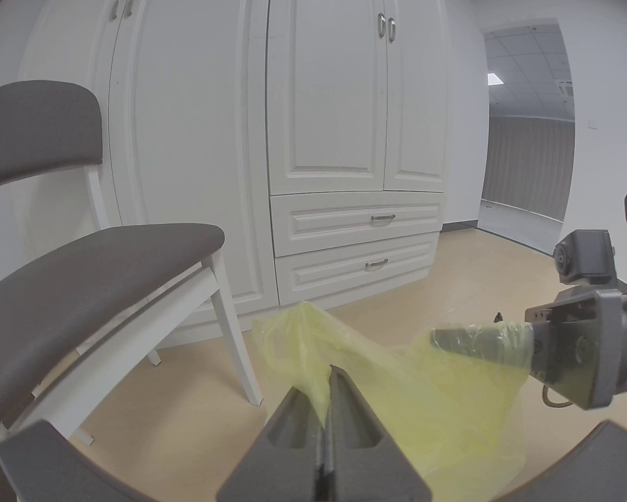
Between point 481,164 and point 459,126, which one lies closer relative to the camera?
point 459,126

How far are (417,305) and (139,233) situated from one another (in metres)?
0.912

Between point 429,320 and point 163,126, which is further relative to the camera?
point 429,320

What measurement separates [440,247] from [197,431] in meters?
1.709

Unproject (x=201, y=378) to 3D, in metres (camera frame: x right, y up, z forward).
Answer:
(-0.323, -0.356, 0.480)

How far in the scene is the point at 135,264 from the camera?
0.520 feet

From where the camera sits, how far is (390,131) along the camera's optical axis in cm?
62.4

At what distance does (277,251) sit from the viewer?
612 mm

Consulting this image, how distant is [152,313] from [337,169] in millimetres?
577

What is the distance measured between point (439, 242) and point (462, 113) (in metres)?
1.222

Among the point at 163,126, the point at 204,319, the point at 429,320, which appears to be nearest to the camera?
the point at 163,126

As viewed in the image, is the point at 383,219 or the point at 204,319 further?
the point at 383,219

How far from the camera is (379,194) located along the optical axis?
68.6 centimetres

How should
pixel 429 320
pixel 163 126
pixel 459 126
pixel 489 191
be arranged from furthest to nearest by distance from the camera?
pixel 489 191
pixel 459 126
pixel 429 320
pixel 163 126

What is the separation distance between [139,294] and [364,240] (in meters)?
0.675

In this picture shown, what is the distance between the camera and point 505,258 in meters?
1.204

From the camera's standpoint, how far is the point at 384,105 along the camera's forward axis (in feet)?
1.908

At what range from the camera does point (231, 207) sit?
0.521m

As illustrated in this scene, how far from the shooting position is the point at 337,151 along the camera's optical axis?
0.582 metres

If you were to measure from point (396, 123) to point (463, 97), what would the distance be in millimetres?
1621

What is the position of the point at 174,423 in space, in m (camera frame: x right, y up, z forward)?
(-0.345, -0.411, 0.342)

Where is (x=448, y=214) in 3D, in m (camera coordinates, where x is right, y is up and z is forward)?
(1.295, 0.370, 1.738)

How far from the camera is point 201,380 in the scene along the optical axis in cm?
47.5
